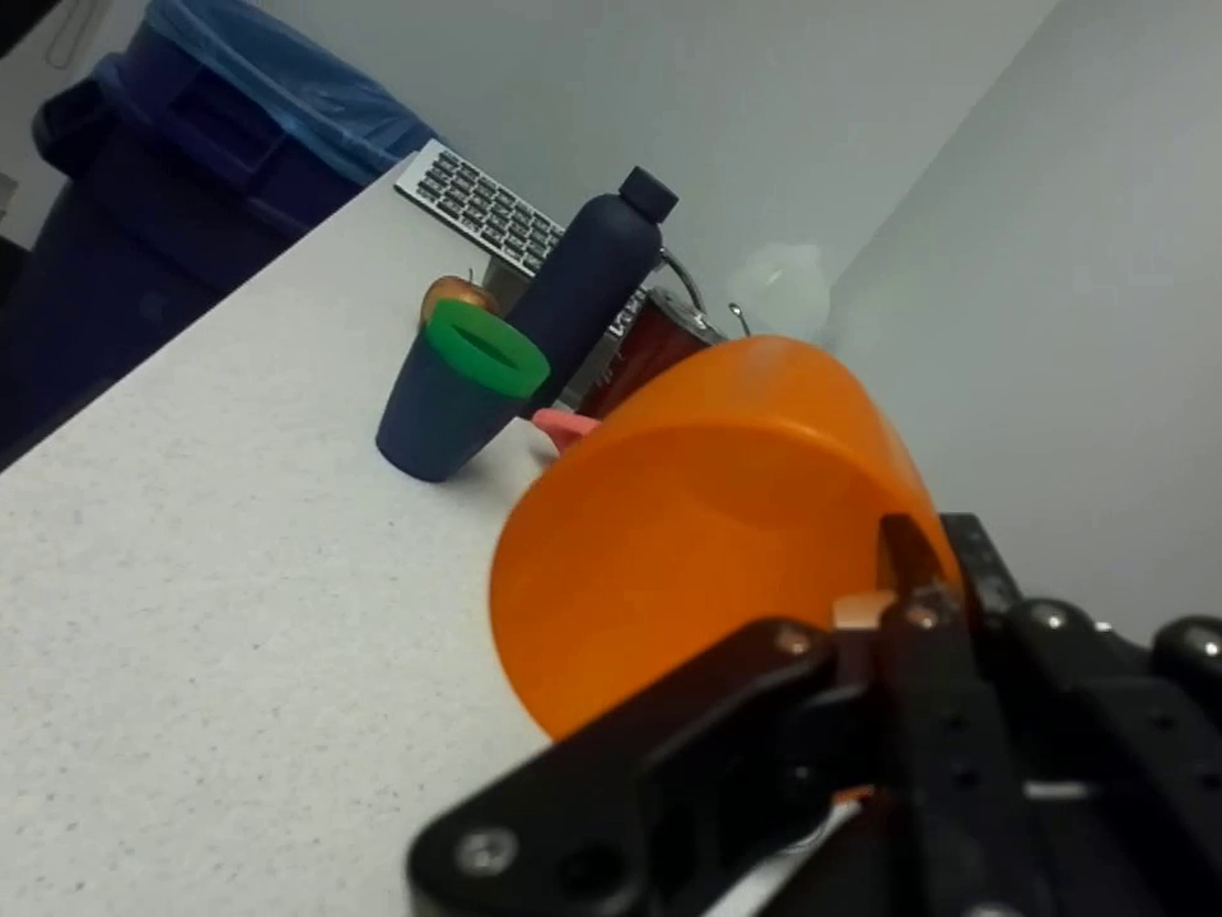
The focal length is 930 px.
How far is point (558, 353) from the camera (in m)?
0.755
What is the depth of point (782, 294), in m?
1.479
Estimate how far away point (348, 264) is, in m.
0.778
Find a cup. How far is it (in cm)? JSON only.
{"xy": [471, 373], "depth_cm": 53.9}
